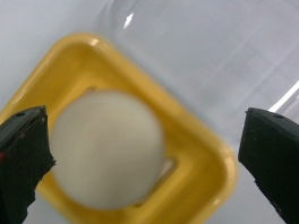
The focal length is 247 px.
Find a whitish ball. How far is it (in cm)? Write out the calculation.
Position in the image: (107, 148)
Endpoints: (61, 112), (152, 187)
Span in the image = √((152 − 61)² + (187 − 112)²) = 118 px
True span ≈ 6.5 cm
Distance = focal length × true span ÷ span in the image = 247 × 6.5 ÷ 118 = 13.6 cm
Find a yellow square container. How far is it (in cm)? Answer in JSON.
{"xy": [198, 181], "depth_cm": 15.7}
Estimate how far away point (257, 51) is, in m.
0.162
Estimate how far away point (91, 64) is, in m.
0.170
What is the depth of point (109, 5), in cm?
17.5
